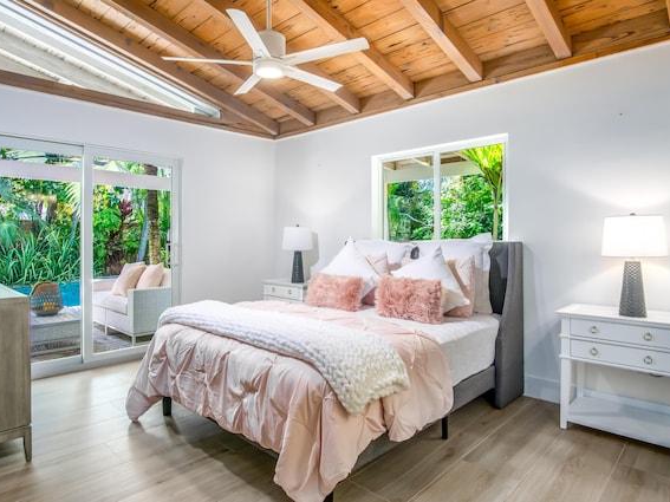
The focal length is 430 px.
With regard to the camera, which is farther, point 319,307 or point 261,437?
point 319,307

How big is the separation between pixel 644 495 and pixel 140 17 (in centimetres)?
431

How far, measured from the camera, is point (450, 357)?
8.23ft

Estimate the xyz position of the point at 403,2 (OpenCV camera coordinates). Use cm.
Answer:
(43, -156, 269)

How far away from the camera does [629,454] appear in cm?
246

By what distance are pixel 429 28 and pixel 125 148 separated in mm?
2989

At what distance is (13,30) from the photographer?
3.61 m

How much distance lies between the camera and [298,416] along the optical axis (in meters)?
1.77

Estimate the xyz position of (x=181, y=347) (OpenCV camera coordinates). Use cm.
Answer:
(-91, 57, 250)

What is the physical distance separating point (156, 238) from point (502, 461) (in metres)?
3.69

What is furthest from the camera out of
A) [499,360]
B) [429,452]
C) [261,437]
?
[499,360]

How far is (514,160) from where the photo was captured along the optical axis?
3.43 m

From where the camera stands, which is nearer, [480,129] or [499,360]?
[499,360]

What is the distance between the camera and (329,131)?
4816 mm

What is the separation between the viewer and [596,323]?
8.69ft

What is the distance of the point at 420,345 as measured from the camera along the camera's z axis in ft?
7.53

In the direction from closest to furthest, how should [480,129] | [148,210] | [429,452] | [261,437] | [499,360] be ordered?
[261,437] → [429,452] → [499,360] → [480,129] → [148,210]

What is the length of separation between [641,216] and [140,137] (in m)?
4.22

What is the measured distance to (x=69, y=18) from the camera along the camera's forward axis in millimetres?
3312

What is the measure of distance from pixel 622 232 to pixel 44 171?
4.44 meters

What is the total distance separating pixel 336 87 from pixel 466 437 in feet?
8.11

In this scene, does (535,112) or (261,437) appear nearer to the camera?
(261,437)

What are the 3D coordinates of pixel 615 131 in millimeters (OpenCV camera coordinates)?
(1926, -821, 2974)
